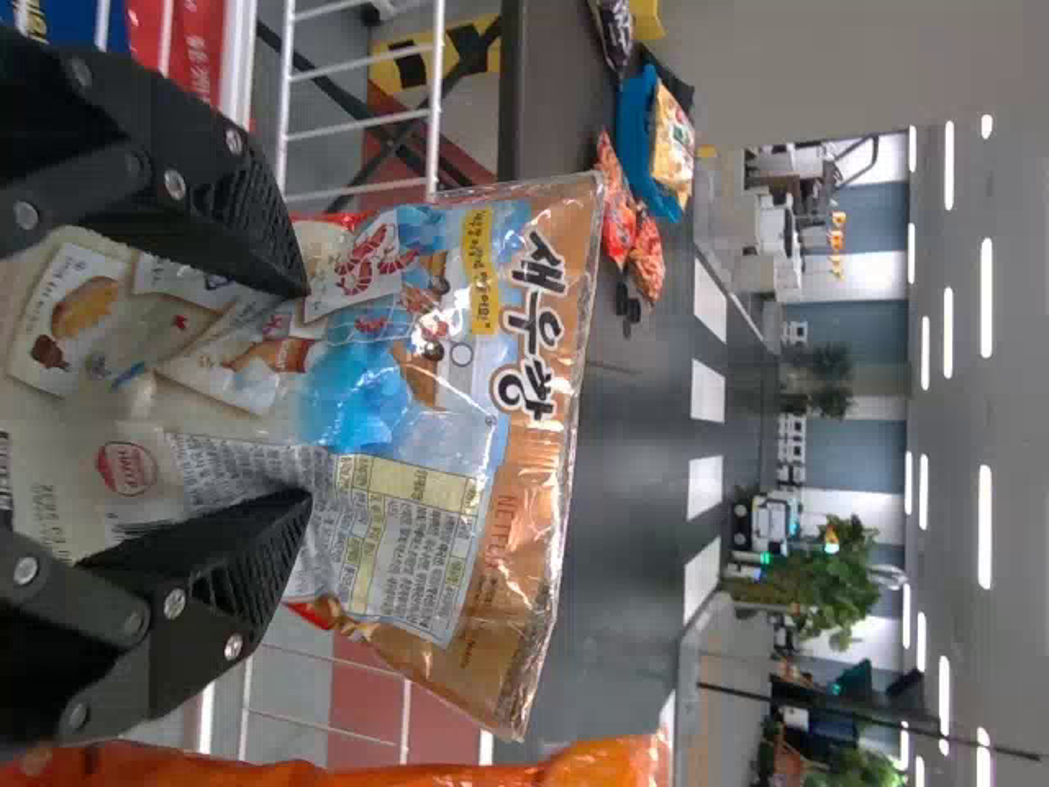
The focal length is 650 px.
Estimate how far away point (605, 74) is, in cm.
124.2
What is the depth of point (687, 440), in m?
5.653
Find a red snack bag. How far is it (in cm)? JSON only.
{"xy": [620, 213], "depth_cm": 123.2}
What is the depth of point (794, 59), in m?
1.532
